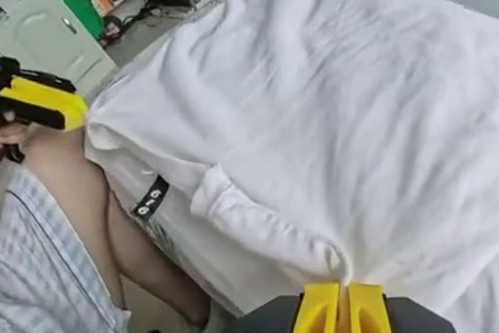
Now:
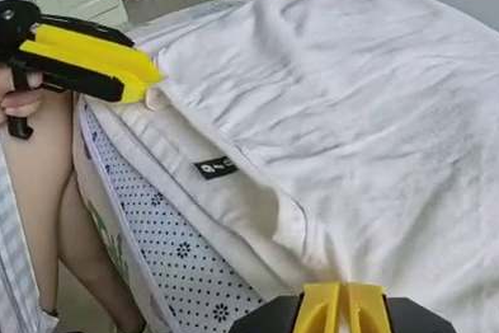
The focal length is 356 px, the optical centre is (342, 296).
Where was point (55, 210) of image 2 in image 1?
[103, 231]
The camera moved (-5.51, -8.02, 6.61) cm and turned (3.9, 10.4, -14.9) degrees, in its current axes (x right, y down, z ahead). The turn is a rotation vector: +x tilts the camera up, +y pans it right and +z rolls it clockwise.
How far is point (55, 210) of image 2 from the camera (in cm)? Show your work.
Match in image 1: (103, 231)
Lens distortion: too large to triangulate
Depth ≈ 42.8 cm
